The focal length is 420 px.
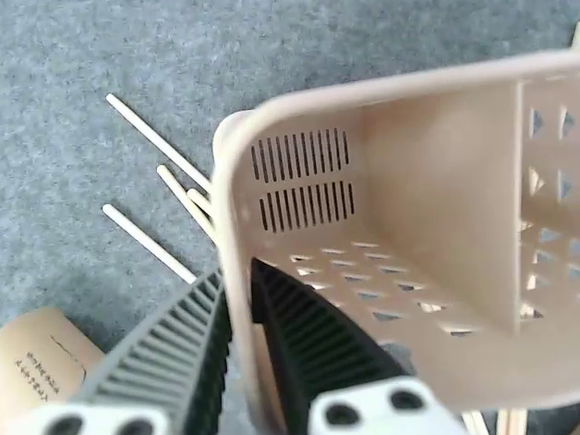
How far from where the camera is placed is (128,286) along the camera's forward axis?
24.4 cm

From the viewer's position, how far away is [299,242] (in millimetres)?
249

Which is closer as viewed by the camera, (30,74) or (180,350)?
(180,350)

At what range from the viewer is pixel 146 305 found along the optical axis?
0.803 feet

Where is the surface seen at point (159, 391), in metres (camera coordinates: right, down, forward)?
(-0.025, 0.034, 0.081)

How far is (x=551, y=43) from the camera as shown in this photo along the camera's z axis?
0.856 feet

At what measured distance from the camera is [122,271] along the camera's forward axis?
24.3cm

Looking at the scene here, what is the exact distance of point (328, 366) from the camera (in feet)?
0.288

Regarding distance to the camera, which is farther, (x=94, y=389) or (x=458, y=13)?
(x=458, y=13)

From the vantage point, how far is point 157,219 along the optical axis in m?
0.244

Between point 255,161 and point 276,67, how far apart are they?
0.188ft

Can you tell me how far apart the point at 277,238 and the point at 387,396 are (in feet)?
0.574

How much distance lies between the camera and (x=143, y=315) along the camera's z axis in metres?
0.245

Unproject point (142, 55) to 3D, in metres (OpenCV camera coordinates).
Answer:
(-0.086, -0.094, 0.244)

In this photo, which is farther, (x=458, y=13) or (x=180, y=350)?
(x=458, y=13)

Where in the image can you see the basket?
(436,173)

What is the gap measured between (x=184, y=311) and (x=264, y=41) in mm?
194
